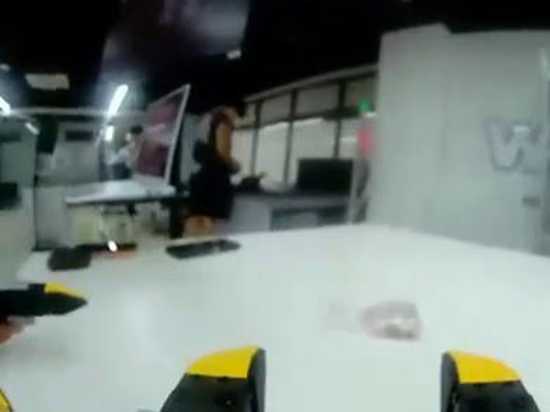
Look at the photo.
Less than 90 in from the camera: is that where point (393, 236) is?
Yes.

Along the viewing direction, how far away is point (467, 143)?
87.9 in.

I want to know how far point (390, 395) is from point (314, 304).
8.2 in.

how far away is point (314, 304) from the camera in this shot
16.1 in.

Determine whether point (393, 201) is positioned at a distance of less than 40 in from the camera.
No.

